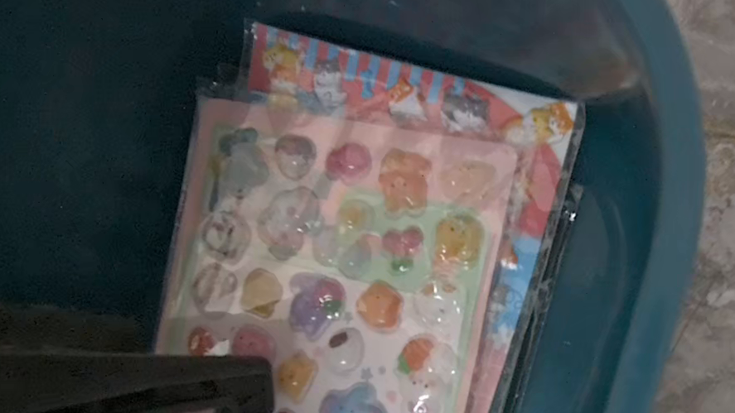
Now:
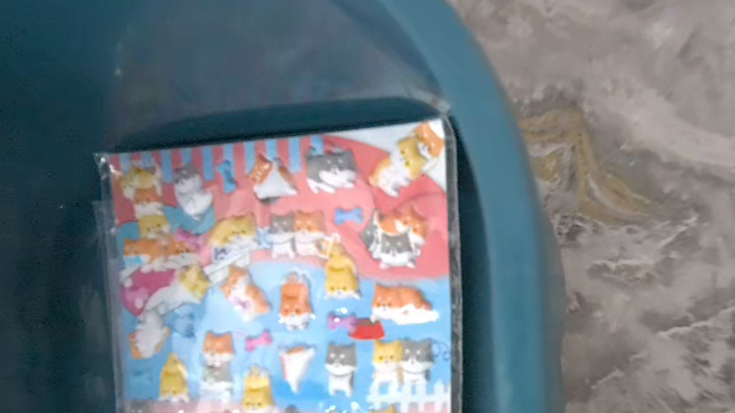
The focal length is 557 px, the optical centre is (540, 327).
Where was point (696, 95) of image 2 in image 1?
out of view
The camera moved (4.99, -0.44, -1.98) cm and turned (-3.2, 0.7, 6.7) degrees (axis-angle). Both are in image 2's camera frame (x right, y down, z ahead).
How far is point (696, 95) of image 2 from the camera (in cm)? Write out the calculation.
In image 1: out of view, so can't triangulate
Estimated depth ≈ 14.3 cm
